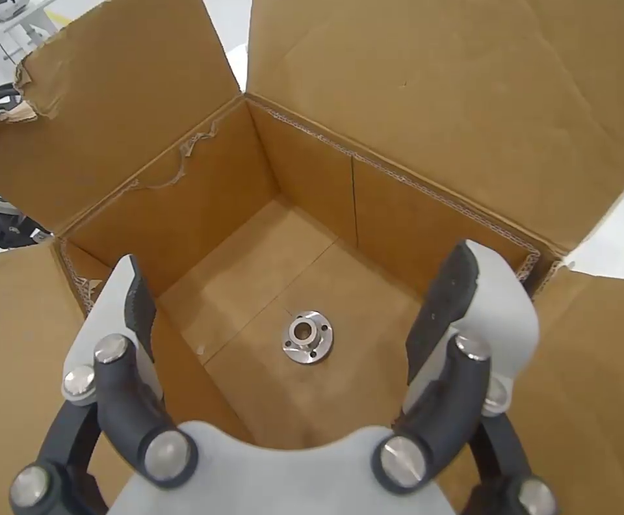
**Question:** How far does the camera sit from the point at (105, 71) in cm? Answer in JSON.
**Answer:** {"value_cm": 23.0}

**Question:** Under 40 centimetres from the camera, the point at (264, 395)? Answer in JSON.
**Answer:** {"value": true}

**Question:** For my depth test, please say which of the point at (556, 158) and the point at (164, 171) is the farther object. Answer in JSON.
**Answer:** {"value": "point at (164, 171)"}

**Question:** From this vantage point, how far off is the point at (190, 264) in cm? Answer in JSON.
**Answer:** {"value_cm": 39.8}

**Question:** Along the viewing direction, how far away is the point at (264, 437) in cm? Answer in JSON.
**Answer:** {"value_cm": 30.0}

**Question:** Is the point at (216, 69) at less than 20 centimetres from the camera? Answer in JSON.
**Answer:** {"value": false}

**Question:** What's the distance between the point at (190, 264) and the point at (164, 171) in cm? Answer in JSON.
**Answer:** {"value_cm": 13.8}

